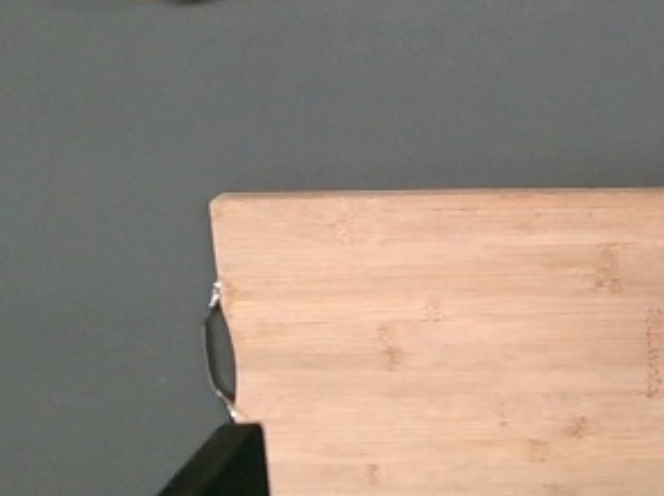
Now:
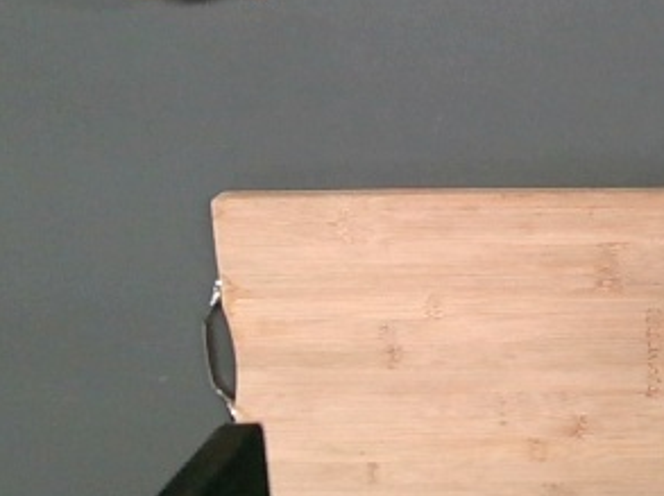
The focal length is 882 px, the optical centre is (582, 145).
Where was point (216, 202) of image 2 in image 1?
[214, 204]
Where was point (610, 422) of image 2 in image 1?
[611, 423]
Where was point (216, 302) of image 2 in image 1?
[215, 304]
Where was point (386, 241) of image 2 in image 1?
[385, 242]
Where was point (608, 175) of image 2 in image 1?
[607, 175]
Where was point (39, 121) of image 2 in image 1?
[37, 123]
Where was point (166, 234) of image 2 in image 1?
[165, 236]
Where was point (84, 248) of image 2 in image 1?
[83, 250]
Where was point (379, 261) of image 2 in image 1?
[378, 262]
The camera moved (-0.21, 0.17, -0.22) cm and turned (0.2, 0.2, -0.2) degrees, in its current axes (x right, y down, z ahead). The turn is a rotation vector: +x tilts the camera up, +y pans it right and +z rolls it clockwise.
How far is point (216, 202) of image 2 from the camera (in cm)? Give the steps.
Same point in image 1: (214, 204)
Lens distortion: small
Without the rotation = (214, 204) rotated by (-0.2, -0.2, 0.2) degrees = (210, 206)
Disparity in x = 210 - 216 = -6 px, too small to triangulate
Estimated depth ≈ 60.5 cm
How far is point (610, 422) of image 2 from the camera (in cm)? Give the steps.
Same point in image 1: (611, 423)
Lens distortion: small
Without the rotation = (611, 423) rotated by (-0.2, -0.2, 0.2) degrees = (607, 426)
Disparity in y = 426 - 422 = 4 px, too small to triangulate
Estimated depth ≈ 63.7 cm
